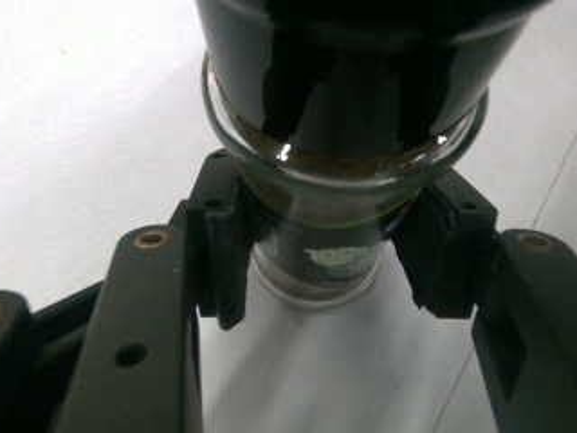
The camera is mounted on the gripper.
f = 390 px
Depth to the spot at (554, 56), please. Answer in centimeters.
Approximately 16.2 centimeters.
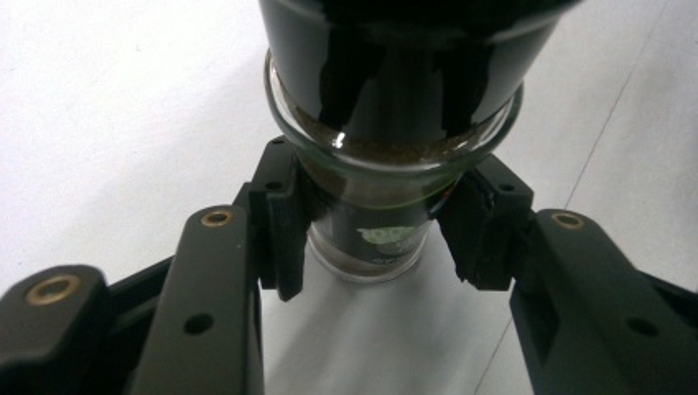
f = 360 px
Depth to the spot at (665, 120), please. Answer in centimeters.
Approximately 14.9 centimeters.
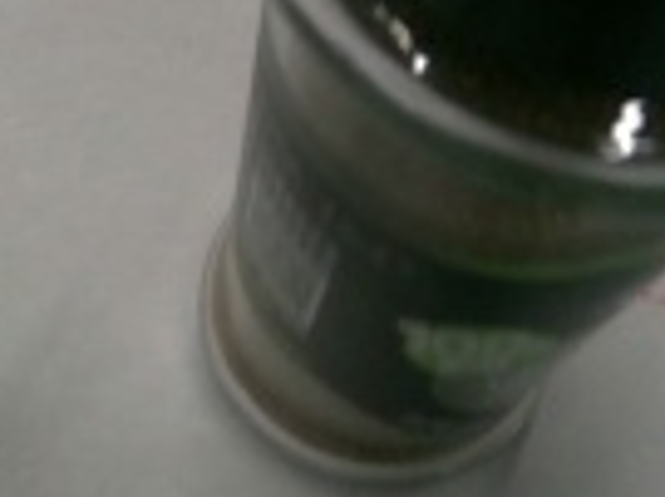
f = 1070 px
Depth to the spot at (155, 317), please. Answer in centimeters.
Approximately 13.2 centimeters.
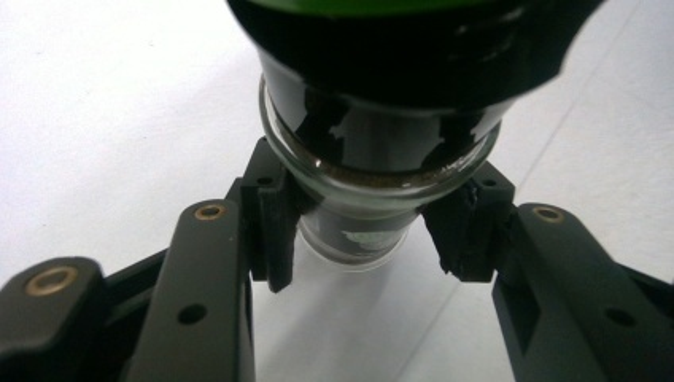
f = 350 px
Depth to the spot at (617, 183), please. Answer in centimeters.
Approximately 16.3 centimeters.
